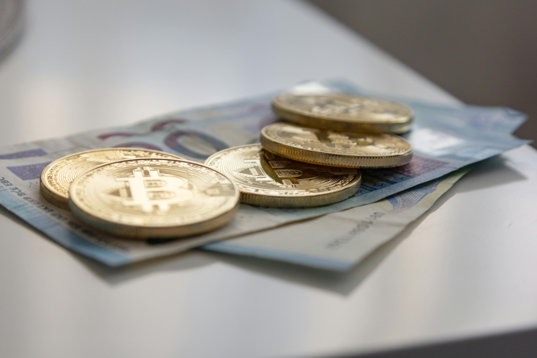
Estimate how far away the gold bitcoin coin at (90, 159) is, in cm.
36.4
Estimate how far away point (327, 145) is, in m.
0.380
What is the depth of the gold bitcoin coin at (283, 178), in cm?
36.6
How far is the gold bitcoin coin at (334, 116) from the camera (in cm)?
41.3
